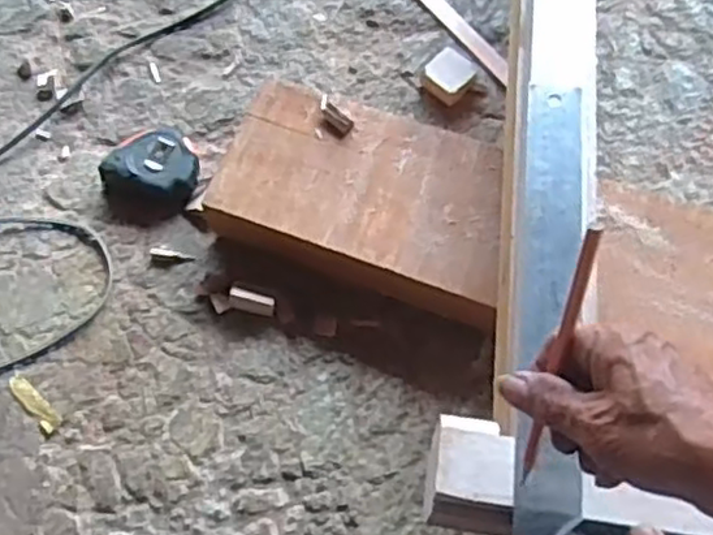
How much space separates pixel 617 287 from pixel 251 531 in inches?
14.00

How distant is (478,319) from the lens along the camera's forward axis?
68.5 centimetres

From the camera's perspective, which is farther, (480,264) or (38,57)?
(38,57)

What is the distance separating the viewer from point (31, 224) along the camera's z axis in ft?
2.543

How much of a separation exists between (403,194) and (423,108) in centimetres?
14.6

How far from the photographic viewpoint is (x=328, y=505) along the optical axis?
26.81 inches

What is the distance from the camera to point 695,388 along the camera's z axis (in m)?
0.417

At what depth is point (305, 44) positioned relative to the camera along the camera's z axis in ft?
2.863

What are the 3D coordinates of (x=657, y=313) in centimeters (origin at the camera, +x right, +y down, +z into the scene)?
(24.0, 3.5, 69.4)

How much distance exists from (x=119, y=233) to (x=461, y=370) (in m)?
0.341

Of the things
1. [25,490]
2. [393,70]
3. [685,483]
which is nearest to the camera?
[685,483]

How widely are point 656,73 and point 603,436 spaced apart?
0.540 m

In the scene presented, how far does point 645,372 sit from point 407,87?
0.493 metres

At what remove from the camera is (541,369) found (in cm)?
47.9

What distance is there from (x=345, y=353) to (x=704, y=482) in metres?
0.377

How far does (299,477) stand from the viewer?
688 millimetres

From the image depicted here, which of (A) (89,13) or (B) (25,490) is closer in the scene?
(B) (25,490)

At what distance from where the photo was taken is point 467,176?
2.433 ft

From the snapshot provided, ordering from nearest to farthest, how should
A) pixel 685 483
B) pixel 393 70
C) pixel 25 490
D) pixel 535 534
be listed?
1. pixel 685 483
2. pixel 535 534
3. pixel 25 490
4. pixel 393 70

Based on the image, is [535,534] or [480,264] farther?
[480,264]

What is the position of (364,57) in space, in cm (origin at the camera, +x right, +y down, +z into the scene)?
(0.9, -22.3, 86.7)

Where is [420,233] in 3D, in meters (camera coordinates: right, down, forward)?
(0.054, -0.030, 0.718)

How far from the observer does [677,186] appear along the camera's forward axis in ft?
2.646
